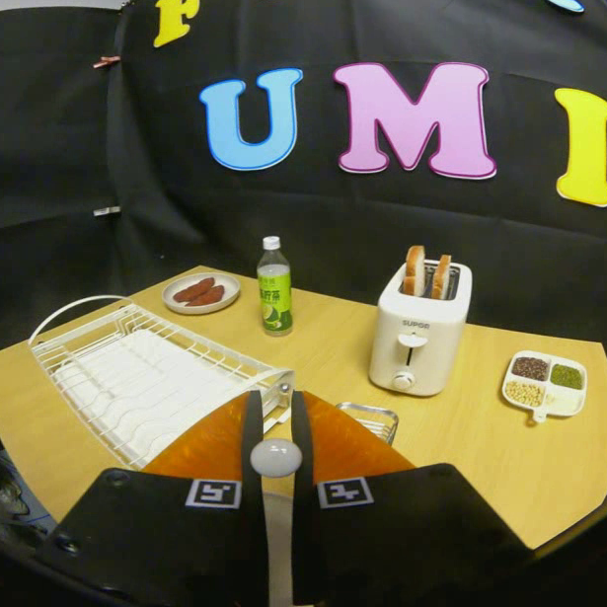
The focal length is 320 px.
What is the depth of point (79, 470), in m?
0.275
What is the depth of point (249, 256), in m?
0.891
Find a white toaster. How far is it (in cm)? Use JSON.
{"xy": [418, 332], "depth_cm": 37.1}
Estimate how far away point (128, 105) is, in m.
0.935
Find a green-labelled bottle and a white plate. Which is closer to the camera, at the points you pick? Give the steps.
Green-labelled bottle: at (274, 267), depth ≈ 55.0 cm
White plate: at (190, 279), depth ≈ 82.1 cm
Depths: 55.0 < 82.1
Closer: green-labelled bottle
